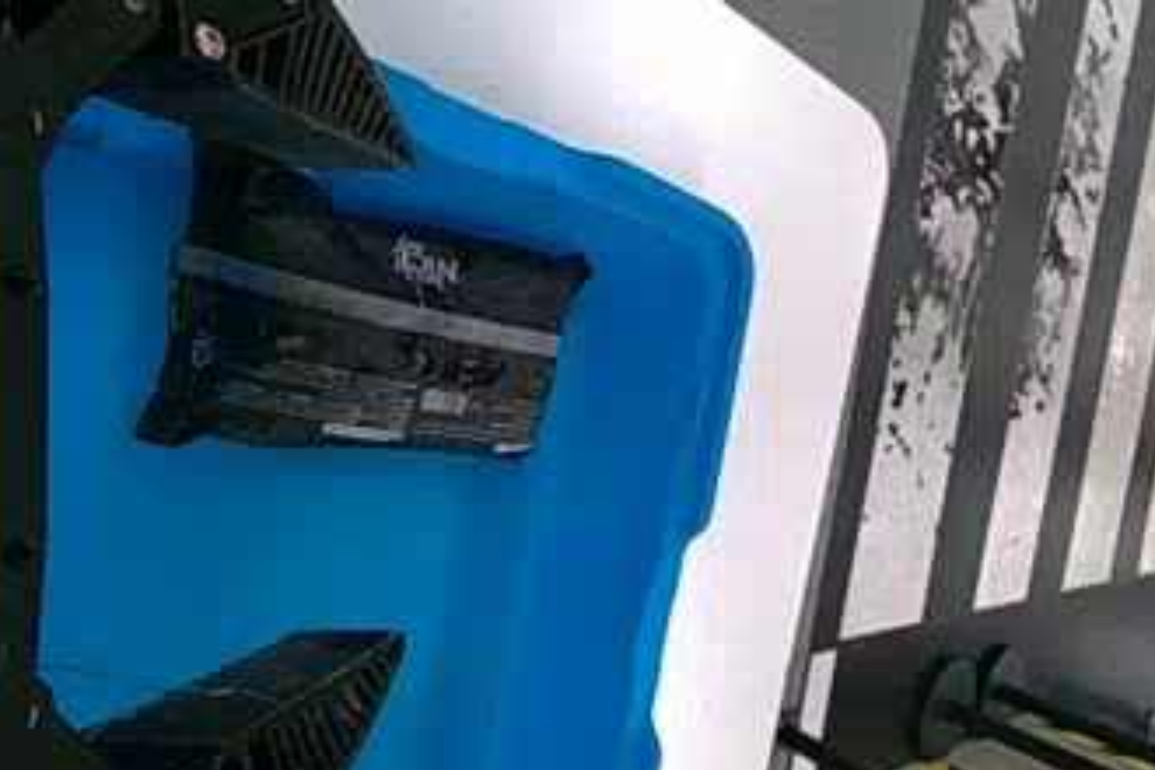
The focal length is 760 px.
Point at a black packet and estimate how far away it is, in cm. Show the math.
Pixel: (365, 334)
Endpoints: (177, 292), (550, 374)
Size in the image = sqrt((550 - 177)**2 + (374 - 292)**2) = 382 px
Actual size ~ 11.5 cm
Distance = focal length * actual size / size in the image = 760 * 11.5 / 382 = 22.9 cm
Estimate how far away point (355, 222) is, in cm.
23.0
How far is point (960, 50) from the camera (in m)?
1.849
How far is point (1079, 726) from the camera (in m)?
2.310
